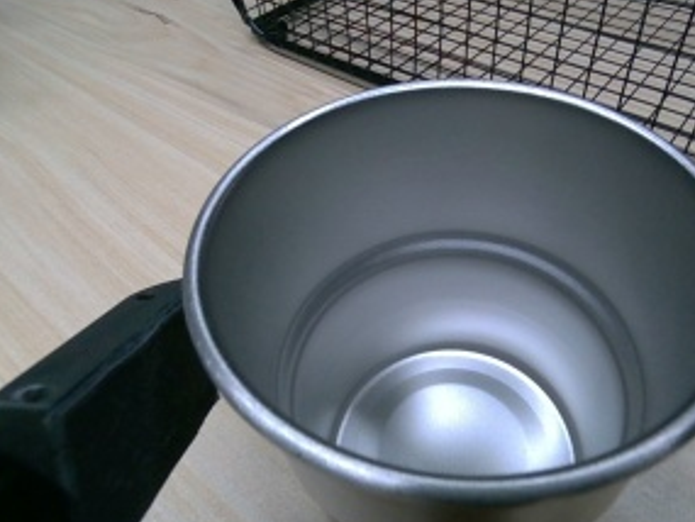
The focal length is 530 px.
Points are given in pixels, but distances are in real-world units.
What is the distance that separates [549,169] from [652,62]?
0.21 metres

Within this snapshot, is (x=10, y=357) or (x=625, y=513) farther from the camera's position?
(x=10, y=357)

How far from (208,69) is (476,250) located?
0.769 ft

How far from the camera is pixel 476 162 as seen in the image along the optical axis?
0.312 ft

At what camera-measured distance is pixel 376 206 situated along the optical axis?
3.94 inches

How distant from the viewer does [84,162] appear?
9.65 inches

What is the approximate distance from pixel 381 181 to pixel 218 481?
0.300 ft

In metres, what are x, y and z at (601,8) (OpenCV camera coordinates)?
(0.150, -0.150, 0.296)

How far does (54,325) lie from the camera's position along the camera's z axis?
18.4 centimetres

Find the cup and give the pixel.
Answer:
(469, 318)

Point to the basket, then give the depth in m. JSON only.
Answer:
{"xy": [652, 74], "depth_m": 0.239}

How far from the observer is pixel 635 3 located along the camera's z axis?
297mm

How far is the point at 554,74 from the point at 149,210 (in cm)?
19.3

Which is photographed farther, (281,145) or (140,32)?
(140,32)

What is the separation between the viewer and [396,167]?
96mm

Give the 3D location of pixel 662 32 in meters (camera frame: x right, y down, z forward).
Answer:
(0.171, -0.125, 0.268)

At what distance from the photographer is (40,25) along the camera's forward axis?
35.5 cm

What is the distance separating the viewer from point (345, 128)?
8.9 centimetres

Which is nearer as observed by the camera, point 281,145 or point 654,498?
point 281,145
